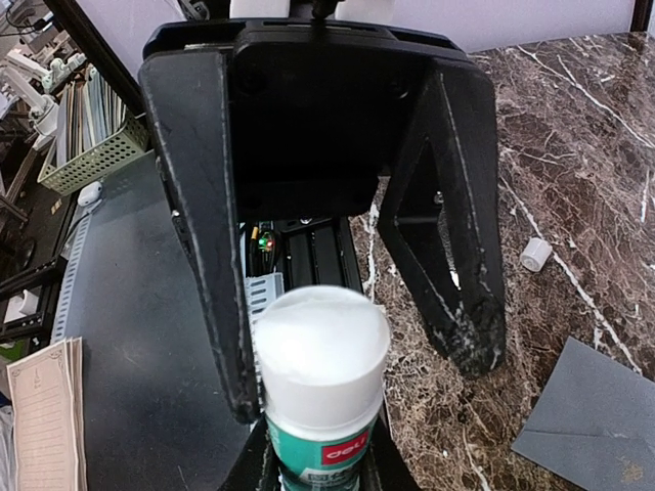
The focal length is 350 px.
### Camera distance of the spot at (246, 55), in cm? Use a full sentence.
In camera coordinates, the spot at (246, 55) has a depth of 7.8 cm.

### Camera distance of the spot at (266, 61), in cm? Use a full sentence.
In camera coordinates, the spot at (266, 61) has a depth of 8.1 cm.

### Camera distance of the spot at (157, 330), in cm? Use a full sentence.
In camera coordinates, the spot at (157, 330) has a depth of 38.3 cm.

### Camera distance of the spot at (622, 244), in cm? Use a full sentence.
In camera coordinates, the spot at (622, 244) has a depth of 26.3 cm.

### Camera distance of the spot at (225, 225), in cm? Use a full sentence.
In camera coordinates, the spot at (225, 225) has a depth of 6.3 cm.

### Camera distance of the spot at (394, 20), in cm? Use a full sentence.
In camera coordinates, the spot at (394, 20) has a depth of 46.6 cm.

